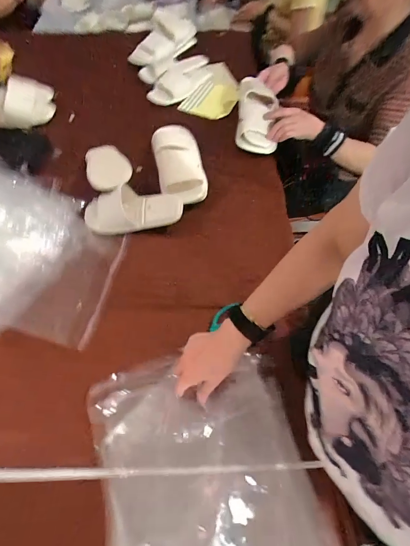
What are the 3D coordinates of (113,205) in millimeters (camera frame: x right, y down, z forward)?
(-206, -154, 707)

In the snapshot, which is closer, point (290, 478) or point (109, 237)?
point (290, 478)

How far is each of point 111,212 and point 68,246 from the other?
0.403ft

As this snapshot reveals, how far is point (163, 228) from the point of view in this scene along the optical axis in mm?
716

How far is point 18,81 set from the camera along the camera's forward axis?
945mm

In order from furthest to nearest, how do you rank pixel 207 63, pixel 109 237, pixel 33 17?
pixel 33 17, pixel 207 63, pixel 109 237

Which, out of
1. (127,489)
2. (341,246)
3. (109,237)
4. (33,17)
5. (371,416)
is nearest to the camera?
(371,416)

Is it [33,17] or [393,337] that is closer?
[393,337]

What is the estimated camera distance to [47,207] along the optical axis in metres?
0.722

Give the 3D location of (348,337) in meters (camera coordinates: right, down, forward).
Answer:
(0.133, 0.060, 0.289)

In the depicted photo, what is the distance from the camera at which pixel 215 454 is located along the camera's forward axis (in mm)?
500

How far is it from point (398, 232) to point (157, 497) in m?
0.490

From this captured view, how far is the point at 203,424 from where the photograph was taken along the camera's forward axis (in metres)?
0.508

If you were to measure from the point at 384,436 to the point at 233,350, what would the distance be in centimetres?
22.1

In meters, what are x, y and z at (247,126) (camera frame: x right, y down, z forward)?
(0.113, -0.391, 0.831)

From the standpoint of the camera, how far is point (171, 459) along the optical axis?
1.619ft

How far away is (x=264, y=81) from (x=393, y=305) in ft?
2.986

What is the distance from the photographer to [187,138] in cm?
83.6

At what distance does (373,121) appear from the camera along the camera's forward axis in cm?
84.6

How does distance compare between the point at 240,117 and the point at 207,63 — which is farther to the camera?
the point at 207,63

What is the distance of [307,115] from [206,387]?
76.1cm

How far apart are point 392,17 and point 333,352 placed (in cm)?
93.7

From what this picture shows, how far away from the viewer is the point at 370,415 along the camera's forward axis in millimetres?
279
